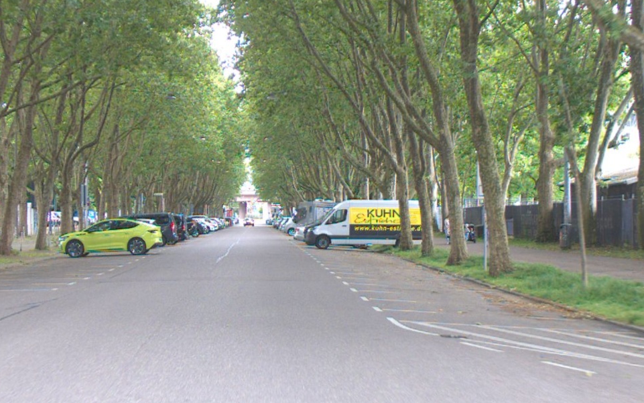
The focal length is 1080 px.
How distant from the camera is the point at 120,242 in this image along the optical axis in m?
47.9

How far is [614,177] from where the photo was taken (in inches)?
2364

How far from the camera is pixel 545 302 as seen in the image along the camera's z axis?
24.6 meters

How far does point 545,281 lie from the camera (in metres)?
28.7

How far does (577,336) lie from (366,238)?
4180cm

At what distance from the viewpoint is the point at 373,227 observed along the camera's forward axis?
58.4 metres

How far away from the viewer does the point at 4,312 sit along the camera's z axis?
18676 mm

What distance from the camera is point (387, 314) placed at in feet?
63.0

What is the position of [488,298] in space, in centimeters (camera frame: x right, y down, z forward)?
(387, 215, 2531)

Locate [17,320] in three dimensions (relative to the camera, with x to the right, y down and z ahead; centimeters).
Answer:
(-495, 183, 1736)

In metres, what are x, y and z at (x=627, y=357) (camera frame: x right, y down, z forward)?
(3.86, 1.89, 13.80)

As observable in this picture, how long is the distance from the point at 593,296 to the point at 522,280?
6778 millimetres

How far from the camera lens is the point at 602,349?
1482 cm

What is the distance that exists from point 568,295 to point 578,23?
37270 mm

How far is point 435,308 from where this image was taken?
2139 cm
